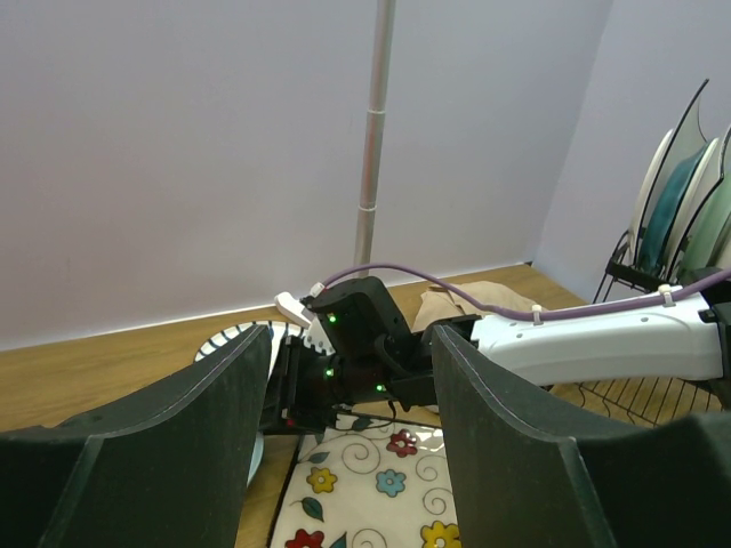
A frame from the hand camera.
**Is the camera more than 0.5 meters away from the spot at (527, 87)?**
yes

